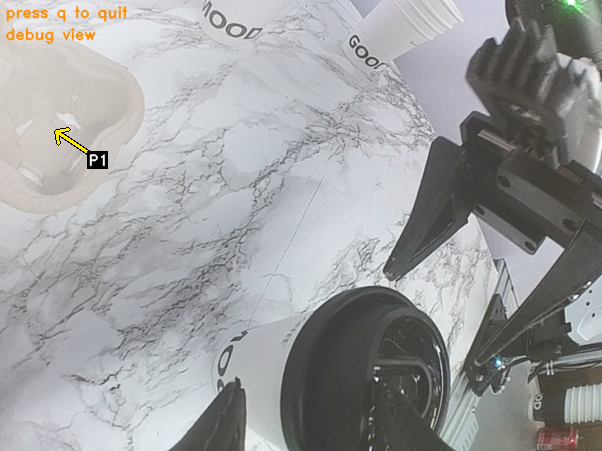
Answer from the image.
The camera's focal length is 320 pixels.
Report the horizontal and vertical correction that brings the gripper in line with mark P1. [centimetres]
left by 16.3 cm, up by 8.1 cm

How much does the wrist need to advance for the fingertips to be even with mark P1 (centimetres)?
approx. 10.4 cm

